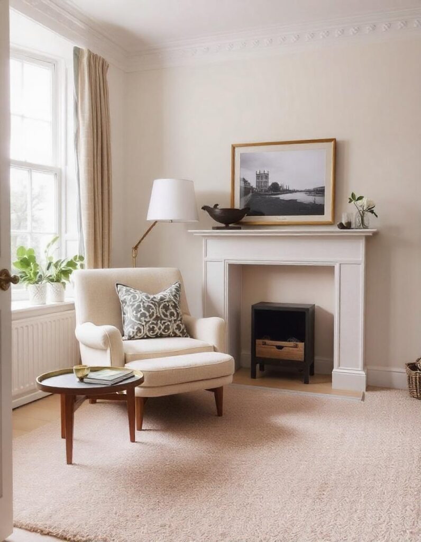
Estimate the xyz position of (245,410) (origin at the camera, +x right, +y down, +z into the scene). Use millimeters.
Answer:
(234, 930, 3418)

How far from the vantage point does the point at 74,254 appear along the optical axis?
4270 millimetres

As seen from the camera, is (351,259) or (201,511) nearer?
(201,511)

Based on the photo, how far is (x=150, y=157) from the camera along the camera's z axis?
4773 millimetres

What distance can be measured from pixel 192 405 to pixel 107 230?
64.9 inches

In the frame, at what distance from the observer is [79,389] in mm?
2531

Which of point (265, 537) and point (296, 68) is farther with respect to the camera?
point (296, 68)

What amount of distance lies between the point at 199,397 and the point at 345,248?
62.0 inches

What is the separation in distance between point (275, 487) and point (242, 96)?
326cm

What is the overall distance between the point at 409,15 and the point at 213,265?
2430 millimetres

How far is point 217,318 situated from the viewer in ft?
11.9

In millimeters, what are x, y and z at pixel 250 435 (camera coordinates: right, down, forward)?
(230, 951, 2965)

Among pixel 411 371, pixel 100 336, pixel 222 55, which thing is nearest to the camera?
pixel 100 336

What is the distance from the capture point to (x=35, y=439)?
292cm

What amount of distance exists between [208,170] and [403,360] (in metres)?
2.28

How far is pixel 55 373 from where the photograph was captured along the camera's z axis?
2.80m

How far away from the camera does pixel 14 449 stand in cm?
276

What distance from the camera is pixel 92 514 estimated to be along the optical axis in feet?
6.84

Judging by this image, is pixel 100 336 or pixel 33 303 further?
pixel 33 303

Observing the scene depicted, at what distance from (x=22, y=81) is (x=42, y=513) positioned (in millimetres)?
3191

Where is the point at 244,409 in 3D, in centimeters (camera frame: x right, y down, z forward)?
(22, 93, 344)

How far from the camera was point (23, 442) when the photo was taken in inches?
113

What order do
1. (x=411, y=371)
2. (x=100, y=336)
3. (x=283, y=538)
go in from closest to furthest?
(x=283, y=538)
(x=100, y=336)
(x=411, y=371)
